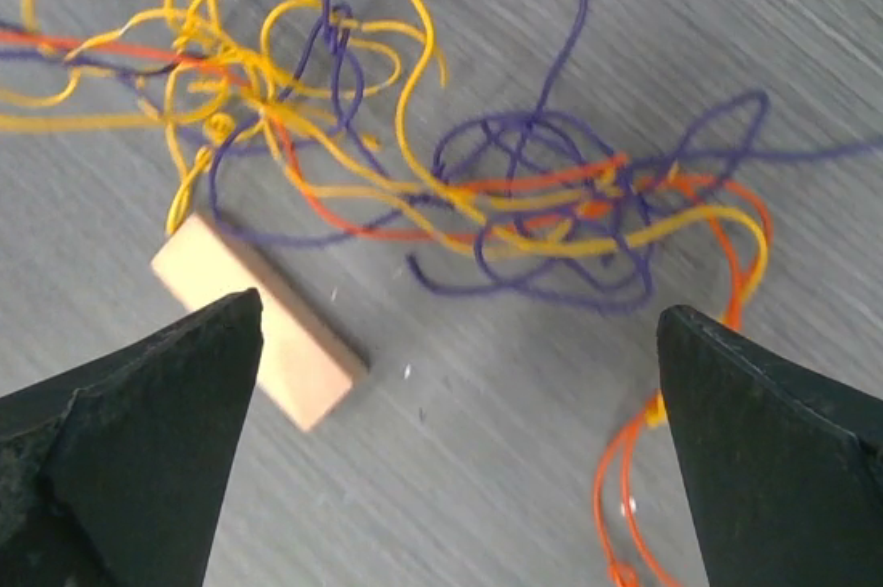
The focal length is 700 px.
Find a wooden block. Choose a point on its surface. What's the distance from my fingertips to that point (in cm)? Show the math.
Where the fingertips would meet: pixel (455, 315), depth ≈ 14.9 cm
Wooden block: pixel (207, 267), depth ≈ 22.0 cm
Ahead = object depth − fingertip depth = 22.0 − 14.9 = 7.1 cm
Right of the fingertips ≈ -8.0 cm
Down from the fingertips ≈ -0.7 cm
Distance = √(ahead² + right² + down²) = √(7.1² + (-8.0)² + (-0.7)²) = 10.7 cm
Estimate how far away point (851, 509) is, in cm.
7.4
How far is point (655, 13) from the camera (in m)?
0.201
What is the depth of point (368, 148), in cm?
22.1
